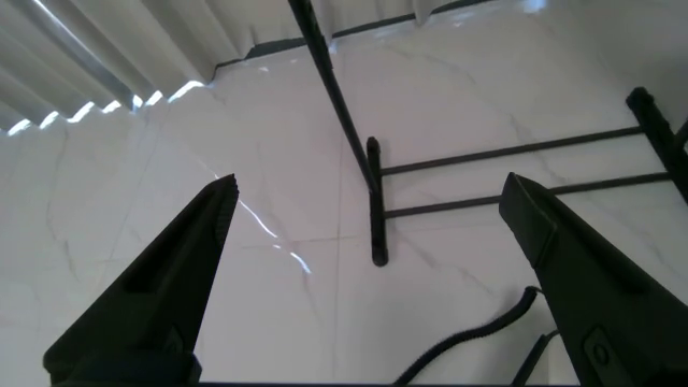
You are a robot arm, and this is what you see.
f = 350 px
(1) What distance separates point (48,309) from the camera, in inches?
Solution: Roughly 43.9 inches from the viewpoint.
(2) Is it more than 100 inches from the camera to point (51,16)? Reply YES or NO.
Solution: NO
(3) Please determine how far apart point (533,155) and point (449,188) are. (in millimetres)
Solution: Around 238 millimetres.
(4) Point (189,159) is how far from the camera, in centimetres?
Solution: 129.8 centimetres or so.
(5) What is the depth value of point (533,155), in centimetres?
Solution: It's about 92.7 centimetres away.
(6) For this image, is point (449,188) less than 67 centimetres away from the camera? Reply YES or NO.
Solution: NO
